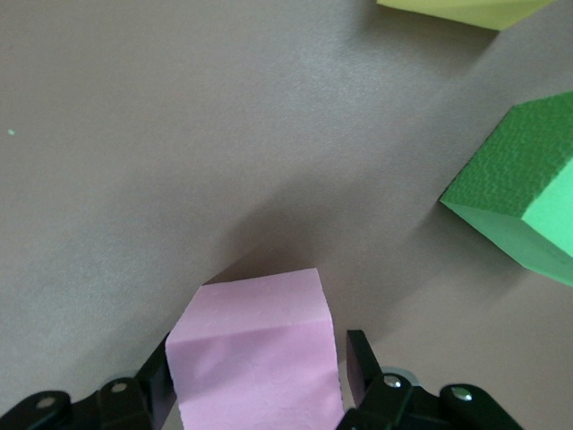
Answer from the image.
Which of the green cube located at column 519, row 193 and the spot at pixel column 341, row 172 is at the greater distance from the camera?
the spot at pixel column 341, row 172
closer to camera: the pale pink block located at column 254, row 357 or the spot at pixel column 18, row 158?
the pale pink block located at column 254, row 357
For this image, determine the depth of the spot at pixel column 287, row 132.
roughly 169 millimetres
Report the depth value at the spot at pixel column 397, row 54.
roughly 164 millimetres
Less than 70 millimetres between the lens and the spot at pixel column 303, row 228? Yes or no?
no
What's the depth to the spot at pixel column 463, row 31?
roughly 162 millimetres
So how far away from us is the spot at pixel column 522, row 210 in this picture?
roughly 119 millimetres
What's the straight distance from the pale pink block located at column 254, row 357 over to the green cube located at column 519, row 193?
roughly 113 millimetres
